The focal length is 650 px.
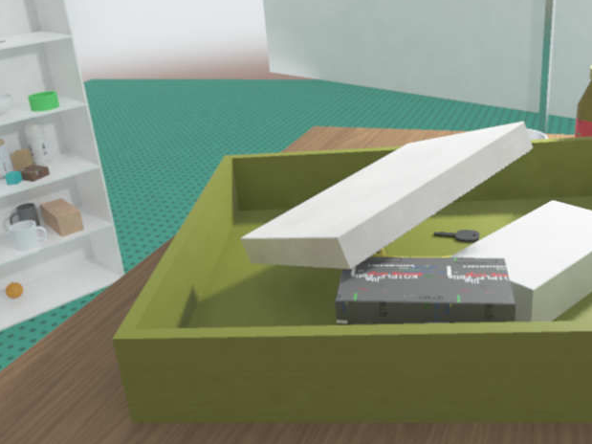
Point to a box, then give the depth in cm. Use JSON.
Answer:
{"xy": [384, 199], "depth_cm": 54.5}

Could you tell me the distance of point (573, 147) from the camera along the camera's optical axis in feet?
2.501

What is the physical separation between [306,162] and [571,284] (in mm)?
354

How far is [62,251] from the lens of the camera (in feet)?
8.687

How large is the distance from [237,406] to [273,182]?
390 mm

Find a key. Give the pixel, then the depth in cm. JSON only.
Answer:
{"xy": [461, 235], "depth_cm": 71.1}

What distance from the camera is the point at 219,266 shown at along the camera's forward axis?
703 millimetres

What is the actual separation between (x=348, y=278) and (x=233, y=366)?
0.111 meters

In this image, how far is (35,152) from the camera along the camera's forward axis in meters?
2.385

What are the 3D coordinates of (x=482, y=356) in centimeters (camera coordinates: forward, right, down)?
(43.7, 12.5, 9.0)

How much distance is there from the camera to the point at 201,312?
0.621m

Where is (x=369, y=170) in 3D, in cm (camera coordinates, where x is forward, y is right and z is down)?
(69.0, 7.8, -5.5)

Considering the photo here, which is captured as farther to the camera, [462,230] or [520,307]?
[462,230]

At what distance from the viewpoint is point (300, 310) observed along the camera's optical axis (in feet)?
1.995

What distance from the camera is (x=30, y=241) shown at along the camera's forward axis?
90.53 inches

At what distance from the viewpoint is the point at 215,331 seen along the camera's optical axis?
458 millimetres

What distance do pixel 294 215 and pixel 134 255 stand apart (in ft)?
7.304
